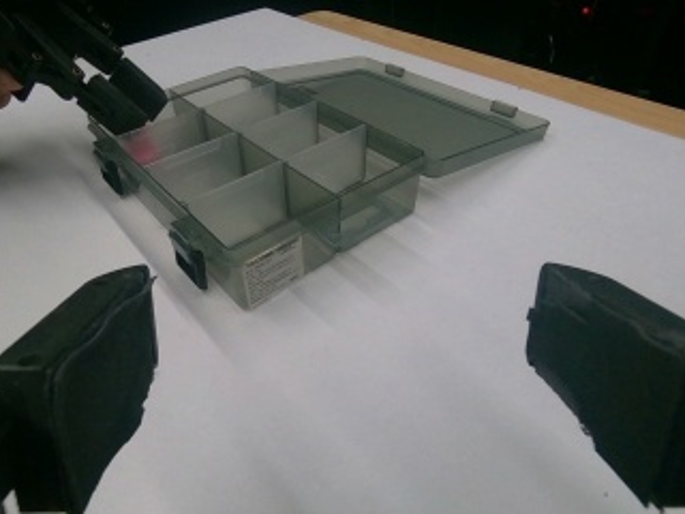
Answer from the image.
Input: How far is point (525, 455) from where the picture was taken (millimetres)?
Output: 179
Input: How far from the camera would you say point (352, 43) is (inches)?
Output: 20.7
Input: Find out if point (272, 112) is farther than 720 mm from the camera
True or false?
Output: false
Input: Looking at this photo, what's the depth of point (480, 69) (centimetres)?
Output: 51.1
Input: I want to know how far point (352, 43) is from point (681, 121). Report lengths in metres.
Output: 0.322
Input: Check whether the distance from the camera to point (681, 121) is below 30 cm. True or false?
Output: false
